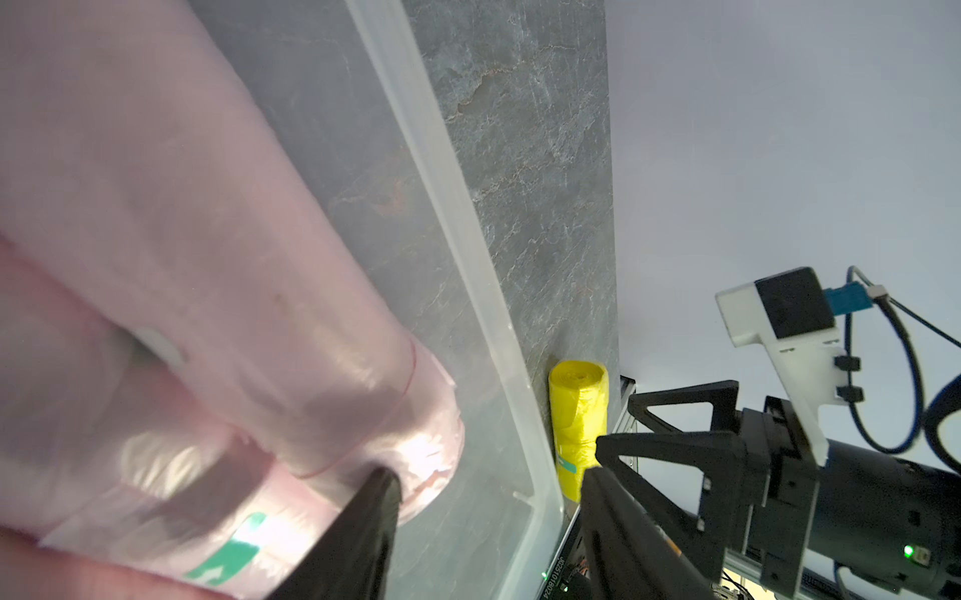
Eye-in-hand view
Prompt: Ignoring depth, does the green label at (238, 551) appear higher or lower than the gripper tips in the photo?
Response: In the photo, the green label at (238, 551) appears lower than the gripper tips.

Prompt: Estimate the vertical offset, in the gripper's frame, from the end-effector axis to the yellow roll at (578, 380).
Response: The gripper's vertical error to the yellow roll at (578, 380), expressed in its own frame, is 109 millimeters down.

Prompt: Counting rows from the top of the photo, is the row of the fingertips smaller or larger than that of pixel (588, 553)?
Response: The row number is smaller for the fingertips.

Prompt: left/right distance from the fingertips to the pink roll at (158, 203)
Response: The lateral move that lines the hand up with the pink roll at (158, 203) is 60 millimeters left.

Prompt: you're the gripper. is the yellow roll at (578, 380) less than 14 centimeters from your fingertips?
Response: No.

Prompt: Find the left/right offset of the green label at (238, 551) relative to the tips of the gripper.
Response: Measured sideways from the fingers, the position of the green label at (238, 551) is 66 millimeters left.

